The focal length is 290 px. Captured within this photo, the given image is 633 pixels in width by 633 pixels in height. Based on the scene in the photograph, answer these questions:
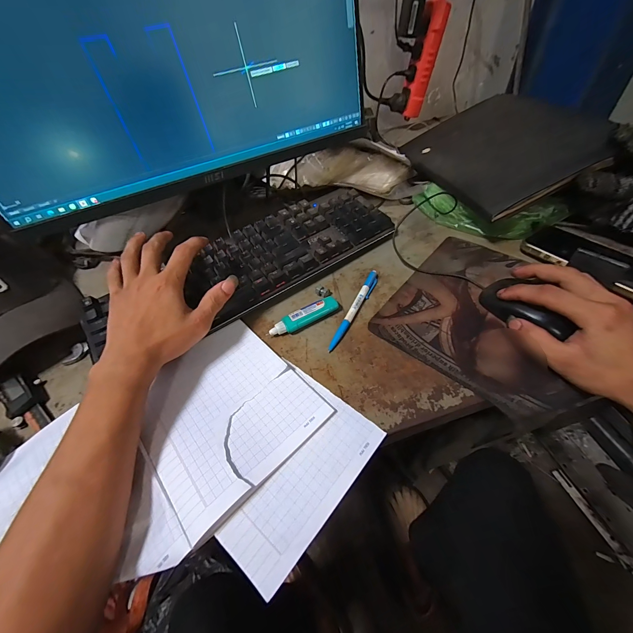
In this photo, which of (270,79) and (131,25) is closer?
(131,25)

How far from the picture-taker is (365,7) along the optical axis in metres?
0.621

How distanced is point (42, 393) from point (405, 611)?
35.98 inches

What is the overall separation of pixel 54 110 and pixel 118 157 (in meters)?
0.064

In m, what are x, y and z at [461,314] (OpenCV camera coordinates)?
(0.173, -0.003, 0.346)

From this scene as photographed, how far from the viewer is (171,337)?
287mm

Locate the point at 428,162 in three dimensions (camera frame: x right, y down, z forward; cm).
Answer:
(19.3, -26.5, 50.2)

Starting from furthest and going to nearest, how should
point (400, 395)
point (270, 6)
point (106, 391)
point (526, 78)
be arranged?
1. point (526, 78)
2. point (270, 6)
3. point (400, 395)
4. point (106, 391)

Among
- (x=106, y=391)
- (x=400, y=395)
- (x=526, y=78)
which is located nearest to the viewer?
(x=106, y=391)

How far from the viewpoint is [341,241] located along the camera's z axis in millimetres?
415

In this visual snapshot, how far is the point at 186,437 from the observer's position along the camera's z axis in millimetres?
276

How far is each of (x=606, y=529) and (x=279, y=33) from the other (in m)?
1.308

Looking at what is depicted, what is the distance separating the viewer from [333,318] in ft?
1.209

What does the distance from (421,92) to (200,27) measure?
0.539 metres

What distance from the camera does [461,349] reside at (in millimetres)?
316

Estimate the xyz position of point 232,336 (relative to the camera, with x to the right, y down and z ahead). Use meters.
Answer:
(-0.104, 0.024, 0.359)

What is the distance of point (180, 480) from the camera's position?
0.252 meters

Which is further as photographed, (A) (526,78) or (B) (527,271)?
(A) (526,78)

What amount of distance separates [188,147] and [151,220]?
14.5 cm

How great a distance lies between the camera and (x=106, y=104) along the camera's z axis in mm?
323

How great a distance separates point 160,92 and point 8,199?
20.9 cm

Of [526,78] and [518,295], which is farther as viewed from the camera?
[526,78]

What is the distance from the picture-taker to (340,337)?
34.3 centimetres
